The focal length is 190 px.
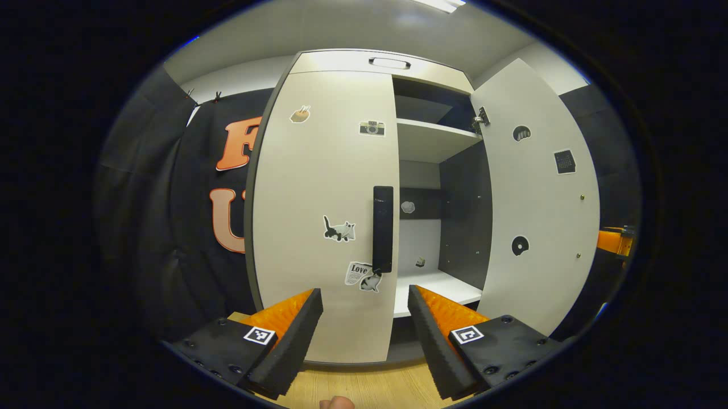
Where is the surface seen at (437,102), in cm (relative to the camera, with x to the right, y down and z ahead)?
(23.4, -37.2, 45.1)

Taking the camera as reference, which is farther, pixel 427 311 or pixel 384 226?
pixel 384 226

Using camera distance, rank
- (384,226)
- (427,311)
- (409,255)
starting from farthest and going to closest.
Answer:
(409,255) → (384,226) → (427,311)

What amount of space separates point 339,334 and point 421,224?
471mm

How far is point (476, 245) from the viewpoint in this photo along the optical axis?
15.96 inches

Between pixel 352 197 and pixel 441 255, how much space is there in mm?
465

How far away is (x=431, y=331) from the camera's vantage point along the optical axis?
2.92 inches

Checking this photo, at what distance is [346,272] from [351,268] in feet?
0.038

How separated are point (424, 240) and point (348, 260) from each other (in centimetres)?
39.3

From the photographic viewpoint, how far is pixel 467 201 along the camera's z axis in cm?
45.9

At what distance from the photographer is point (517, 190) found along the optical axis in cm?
26.8

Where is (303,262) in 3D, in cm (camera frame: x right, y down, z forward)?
(-10.3, 11.1, 28.9)

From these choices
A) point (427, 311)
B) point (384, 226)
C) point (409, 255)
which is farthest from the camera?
point (409, 255)

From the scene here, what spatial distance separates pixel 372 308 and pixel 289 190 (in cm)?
28.9

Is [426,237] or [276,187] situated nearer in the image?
[276,187]

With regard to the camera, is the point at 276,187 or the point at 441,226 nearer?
the point at 276,187

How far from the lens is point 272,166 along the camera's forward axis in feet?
0.968

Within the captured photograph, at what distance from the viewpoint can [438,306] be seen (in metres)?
0.103

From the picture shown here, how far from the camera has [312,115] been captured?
312 millimetres

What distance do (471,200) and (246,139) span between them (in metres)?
0.978

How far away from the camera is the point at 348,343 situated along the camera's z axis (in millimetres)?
285

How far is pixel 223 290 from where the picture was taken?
66.1 cm

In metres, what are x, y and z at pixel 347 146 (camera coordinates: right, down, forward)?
(-0.028, -0.122, 0.312)
